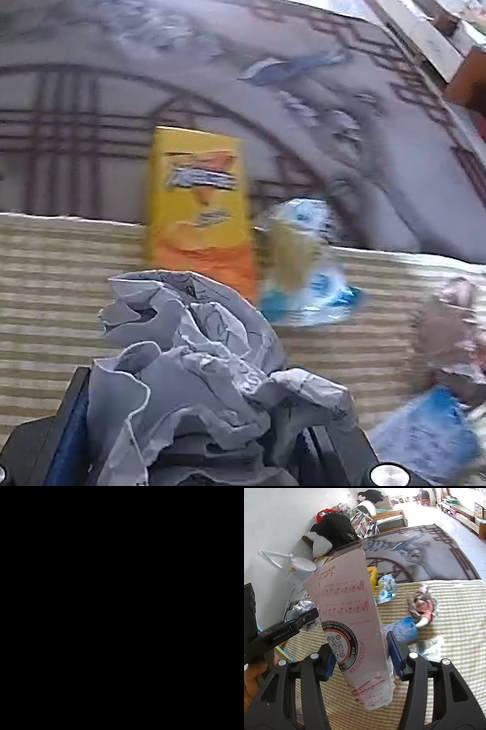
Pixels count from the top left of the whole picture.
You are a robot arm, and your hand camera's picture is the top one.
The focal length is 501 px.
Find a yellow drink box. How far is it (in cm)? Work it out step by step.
Position in the image: (195, 209)
Edges: (144, 213), (250, 215)
Size in pixels = √((250 - 144)² + (215 - 213)²) = 106 px
Physical size ≈ 6.2 cm
Distance = focal length · physical size / size in pixels = 501 · 6.2 / 106 = 29.3 cm
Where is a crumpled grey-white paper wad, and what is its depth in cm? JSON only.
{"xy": [195, 445], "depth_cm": 9.8}
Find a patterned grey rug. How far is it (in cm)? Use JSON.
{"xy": [107, 95], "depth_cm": 38.8}
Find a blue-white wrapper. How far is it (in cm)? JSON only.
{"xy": [302, 273], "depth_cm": 27.9}
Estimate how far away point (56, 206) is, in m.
0.309
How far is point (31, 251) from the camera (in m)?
0.284
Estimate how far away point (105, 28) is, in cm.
45.6
